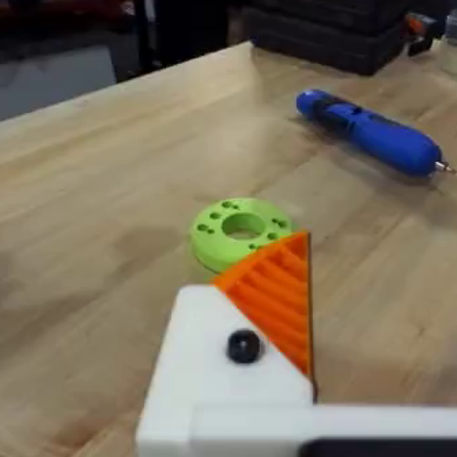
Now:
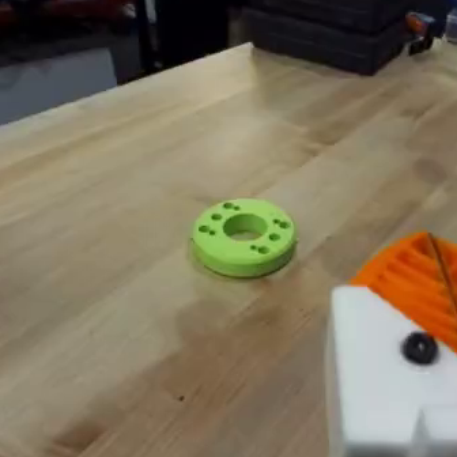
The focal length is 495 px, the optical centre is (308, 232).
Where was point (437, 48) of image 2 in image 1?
[436, 49]
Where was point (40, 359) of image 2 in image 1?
[37, 357]
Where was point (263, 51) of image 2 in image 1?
[263, 50]
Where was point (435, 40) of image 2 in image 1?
[435, 40]
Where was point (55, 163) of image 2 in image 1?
[53, 161]
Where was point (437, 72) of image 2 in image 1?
[436, 73]
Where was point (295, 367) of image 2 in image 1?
hidden
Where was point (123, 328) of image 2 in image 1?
[120, 326]
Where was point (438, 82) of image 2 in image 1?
[438, 82]
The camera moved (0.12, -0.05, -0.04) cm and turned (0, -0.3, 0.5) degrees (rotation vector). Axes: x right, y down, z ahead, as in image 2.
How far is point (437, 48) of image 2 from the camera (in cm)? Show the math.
In image 1: (436, 49)
Lens distortion: small
With the camera's turn undone = (436, 49) rotated by (0, 0.3, -0.5) degrees = (437, 48)
Disparity in x = 437 - 437 = 0 px, too small to triangulate
Depth ≈ 92.4 cm
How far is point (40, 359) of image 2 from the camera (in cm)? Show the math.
In image 1: (37, 357)
Lens distortion: small
With the camera's turn undone = (37, 357) rotated by (0, 0.3, -0.5) degrees = (41, 359)
Disparity in x = 41 - 40 = 1 px, too small to triangulate
Depth ≈ 33.2 cm
